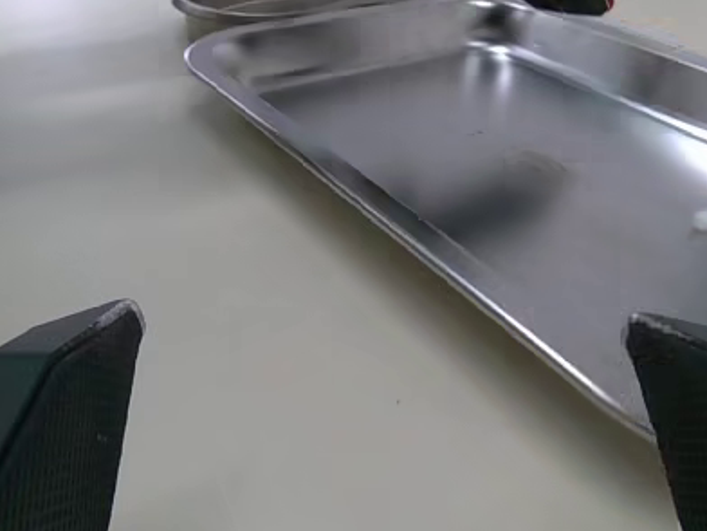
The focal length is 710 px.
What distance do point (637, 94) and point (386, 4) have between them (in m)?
0.139

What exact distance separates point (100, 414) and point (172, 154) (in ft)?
0.730

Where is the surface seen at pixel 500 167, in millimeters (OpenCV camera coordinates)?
(59, -40, 290)

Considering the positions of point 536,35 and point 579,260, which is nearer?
point 579,260

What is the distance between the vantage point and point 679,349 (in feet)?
0.299

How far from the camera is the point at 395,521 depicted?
0.150 metres

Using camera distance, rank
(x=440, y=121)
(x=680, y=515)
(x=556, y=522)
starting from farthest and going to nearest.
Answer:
(x=440, y=121), (x=556, y=522), (x=680, y=515)

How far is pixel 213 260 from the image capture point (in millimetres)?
228

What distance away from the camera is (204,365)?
187 mm

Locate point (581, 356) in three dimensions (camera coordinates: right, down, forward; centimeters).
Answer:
(5.4, 2.2, 16.7)

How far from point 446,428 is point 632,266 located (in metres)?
0.101

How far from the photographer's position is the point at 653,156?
30.3 centimetres

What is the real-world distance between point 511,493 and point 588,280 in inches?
3.61

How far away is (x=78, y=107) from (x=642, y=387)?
0.981 feet

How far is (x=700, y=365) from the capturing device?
0.280 ft

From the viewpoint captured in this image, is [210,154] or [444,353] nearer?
[444,353]

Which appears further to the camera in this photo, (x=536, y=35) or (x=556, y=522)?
(x=536, y=35)

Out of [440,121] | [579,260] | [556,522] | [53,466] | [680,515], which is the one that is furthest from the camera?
[440,121]

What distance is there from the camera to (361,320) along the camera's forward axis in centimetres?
20.6

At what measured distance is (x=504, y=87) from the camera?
36.2 centimetres

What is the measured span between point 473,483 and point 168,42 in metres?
0.329

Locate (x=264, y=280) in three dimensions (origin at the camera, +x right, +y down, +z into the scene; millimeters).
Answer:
(-29, 5, 221)

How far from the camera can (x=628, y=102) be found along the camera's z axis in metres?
0.352
